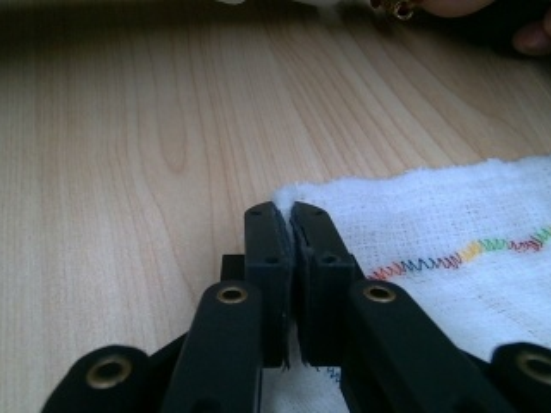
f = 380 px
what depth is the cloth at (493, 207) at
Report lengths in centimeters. 11cm
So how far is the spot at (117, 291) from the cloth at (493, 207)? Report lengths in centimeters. 11cm
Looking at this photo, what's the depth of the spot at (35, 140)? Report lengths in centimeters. 12cm
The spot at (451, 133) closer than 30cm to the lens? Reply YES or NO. YES
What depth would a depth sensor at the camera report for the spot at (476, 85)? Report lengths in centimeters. 16cm
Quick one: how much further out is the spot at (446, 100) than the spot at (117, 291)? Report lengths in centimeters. 5cm
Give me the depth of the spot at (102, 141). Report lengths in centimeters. 12cm
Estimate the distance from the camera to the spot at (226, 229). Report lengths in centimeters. 12cm
